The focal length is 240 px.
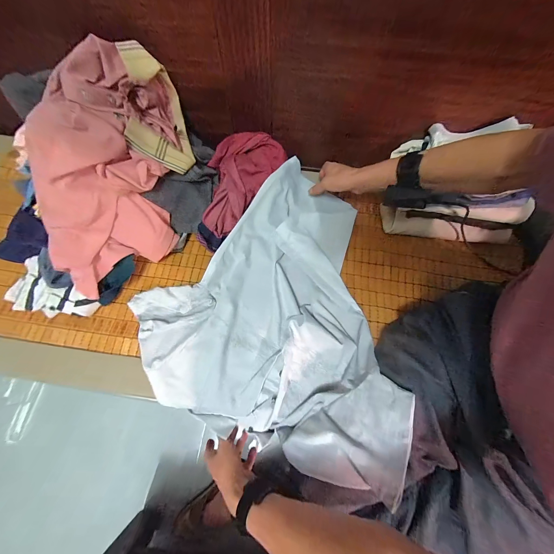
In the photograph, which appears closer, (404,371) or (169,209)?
(404,371)

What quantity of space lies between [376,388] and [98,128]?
634mm

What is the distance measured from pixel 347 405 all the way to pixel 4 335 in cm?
67.4

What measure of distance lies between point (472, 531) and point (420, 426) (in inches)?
5.82

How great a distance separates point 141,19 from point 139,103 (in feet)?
0.420

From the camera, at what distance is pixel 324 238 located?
0.565 m

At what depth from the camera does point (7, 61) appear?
539mm

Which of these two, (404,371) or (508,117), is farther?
(508,117)

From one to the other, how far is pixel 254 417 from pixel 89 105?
0.615 m

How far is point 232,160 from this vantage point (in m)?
0.552

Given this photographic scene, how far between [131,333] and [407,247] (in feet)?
2.076

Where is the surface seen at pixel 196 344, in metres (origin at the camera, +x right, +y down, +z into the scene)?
(-0.156, 0.132, 0.475)

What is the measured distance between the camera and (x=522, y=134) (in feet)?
1.054

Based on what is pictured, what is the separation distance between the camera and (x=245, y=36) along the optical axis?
1.373 feet

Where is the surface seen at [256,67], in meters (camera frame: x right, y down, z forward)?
(-0.039, -0.399, 0.465)

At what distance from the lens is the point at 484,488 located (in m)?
0.344

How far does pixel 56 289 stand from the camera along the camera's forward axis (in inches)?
18.86

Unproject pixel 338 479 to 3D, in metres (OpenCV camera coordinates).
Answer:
(0.091, 0.300, 0.362)

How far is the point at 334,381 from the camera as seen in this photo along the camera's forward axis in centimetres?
46.2

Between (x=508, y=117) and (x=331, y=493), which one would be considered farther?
(x=508, y=117)

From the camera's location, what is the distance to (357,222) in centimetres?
59.7
